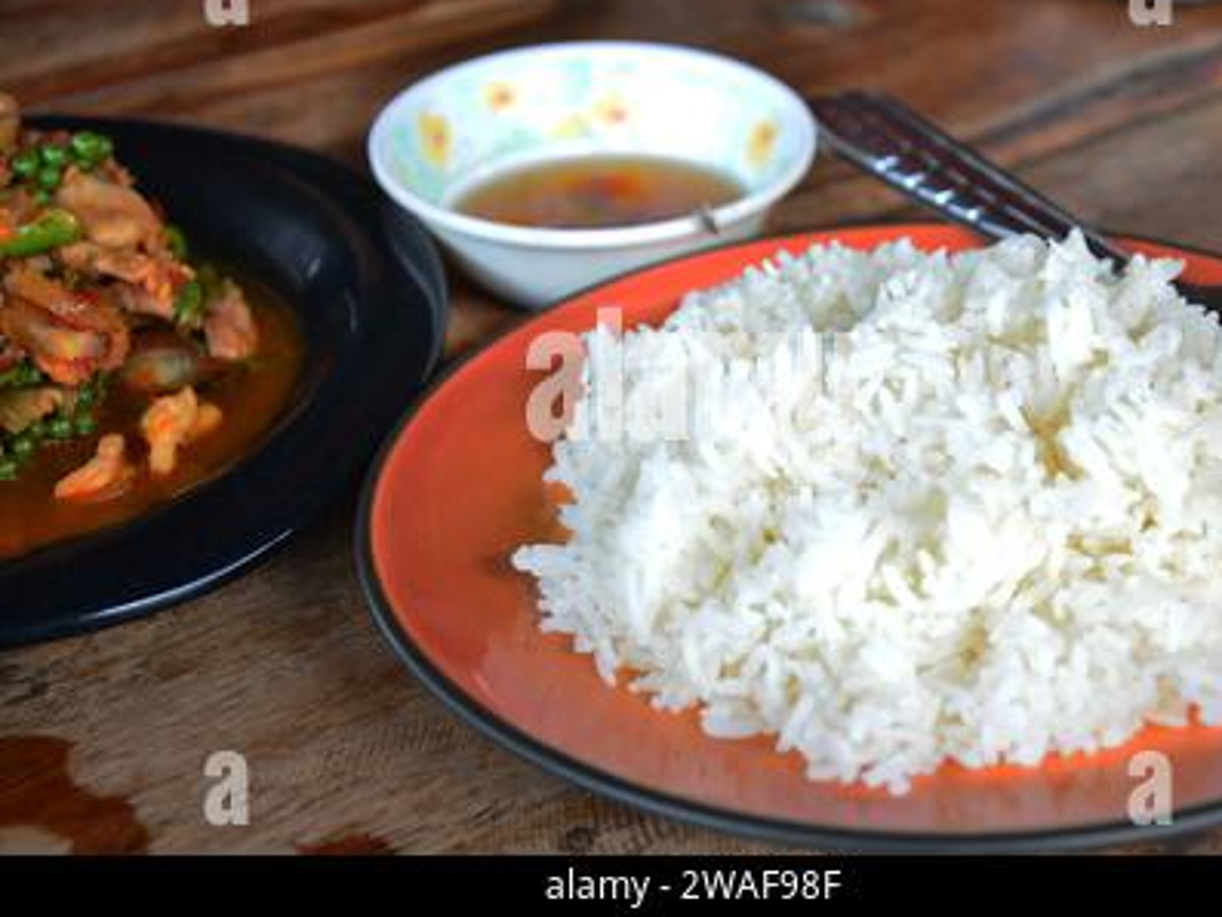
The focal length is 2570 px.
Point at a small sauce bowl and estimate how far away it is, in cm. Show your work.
Position in the image: (586, 124)
Endpoints: (373, 170), (814, 130)
Size in pixels = sqrt((814 - 373)^2 + (170 - 130)^2) = 443 px
Real size ≈ 11.0 cm
Distance = focal length * real size / size in pixels = 2570 * 11.0 / 443 = 63.8 cm
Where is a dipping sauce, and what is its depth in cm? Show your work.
Position in the image: (598, 192)
Endpoints: (454, 204), (740, 186)
Size in pixels = sqrt((740 - 454)^2 + (204 - 186)^2) = 287 px
Real size ≈ 7.1 cm
Distance = focal length * real size / size in pixels = 2570 * 7.1 / 287 = 63.6 cm
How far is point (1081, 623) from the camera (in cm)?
46.4
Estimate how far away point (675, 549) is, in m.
0.478
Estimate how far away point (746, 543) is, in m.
0.481
